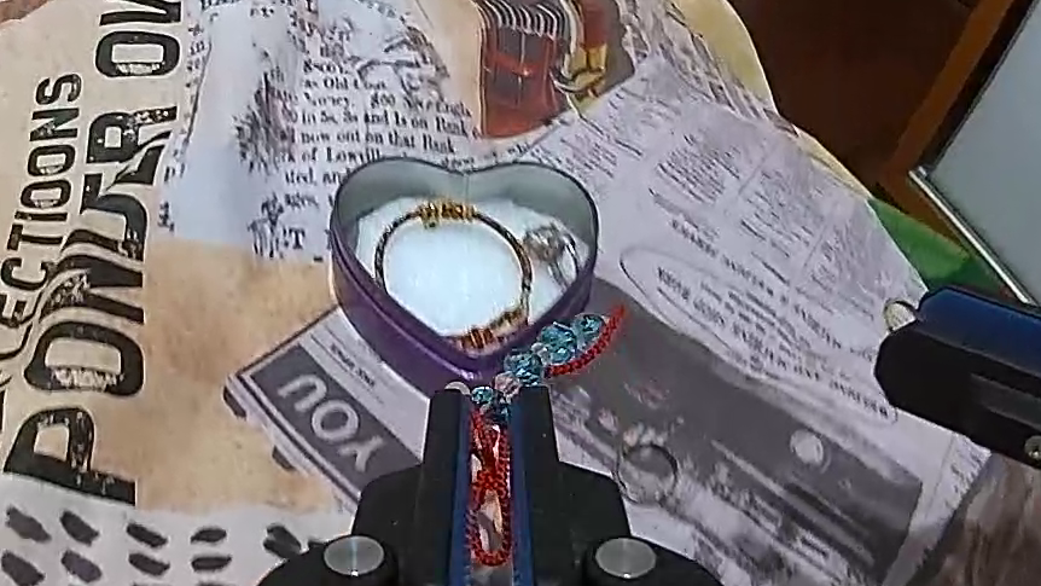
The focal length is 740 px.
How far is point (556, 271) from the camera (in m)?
0.27
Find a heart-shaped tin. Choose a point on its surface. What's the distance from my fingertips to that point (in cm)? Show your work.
Where the fingertips would meet: pixel (493, 419), depth ≈ 13.1 cm
Heart-shaped tin: pixel (429, 360), depth ≈ 23.7 cm
Ahead = object depth - fingertip depth = 23.7 - 13.1 = 10.6 cm
Right of the fingertips ≈ -2.1 cm
Down from the fingertips ≈ 0.9 cm
Distance = √(ahead² + right² + down²) = √(10.6² + (-2.1)² + 0.9²) = 10.8 cm
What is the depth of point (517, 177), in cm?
29.6
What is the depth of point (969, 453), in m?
0.24
